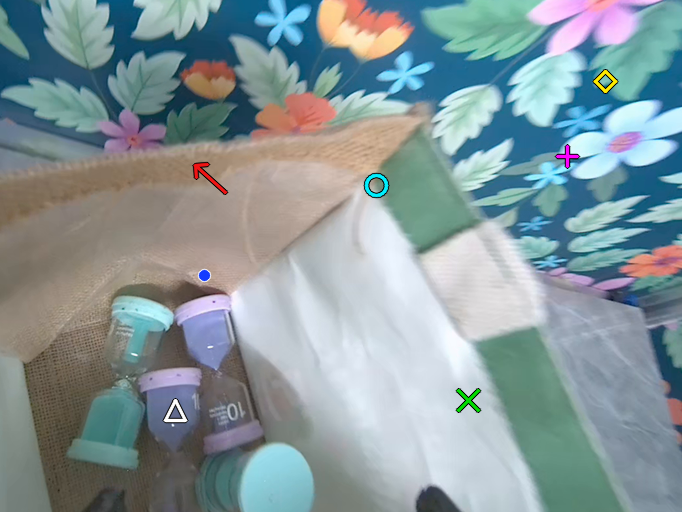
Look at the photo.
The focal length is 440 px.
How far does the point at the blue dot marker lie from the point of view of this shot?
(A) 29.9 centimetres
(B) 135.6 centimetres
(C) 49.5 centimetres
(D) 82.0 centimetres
A

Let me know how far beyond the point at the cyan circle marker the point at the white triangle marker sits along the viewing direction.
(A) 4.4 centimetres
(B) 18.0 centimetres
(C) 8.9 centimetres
C

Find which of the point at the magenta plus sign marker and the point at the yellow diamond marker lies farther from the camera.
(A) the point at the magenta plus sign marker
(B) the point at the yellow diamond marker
A

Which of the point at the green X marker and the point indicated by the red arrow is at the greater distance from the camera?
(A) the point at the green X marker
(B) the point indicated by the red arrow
A

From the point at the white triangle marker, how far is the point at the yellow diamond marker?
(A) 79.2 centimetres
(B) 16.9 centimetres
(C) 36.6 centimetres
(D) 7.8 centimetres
C

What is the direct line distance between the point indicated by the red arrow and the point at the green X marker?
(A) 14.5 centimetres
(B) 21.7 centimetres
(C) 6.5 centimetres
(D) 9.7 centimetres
A

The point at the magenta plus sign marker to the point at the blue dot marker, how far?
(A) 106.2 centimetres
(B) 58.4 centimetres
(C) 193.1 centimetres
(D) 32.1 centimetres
D

